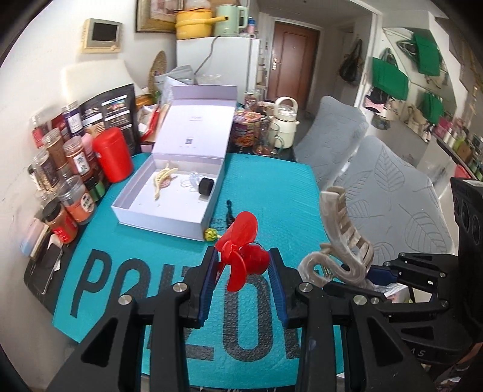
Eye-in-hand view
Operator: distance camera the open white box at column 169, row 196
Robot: Roughly 45.1 cm.
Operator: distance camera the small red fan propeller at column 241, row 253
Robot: Roughly 10.3 cm.
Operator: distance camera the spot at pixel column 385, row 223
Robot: Roughly 36.4 cm.
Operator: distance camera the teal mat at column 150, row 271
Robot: Roughly 31.2 cm.
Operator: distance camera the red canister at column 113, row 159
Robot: Roughly 43.0 cm.
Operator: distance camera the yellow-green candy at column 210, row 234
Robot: Roughly 36.1 cm.
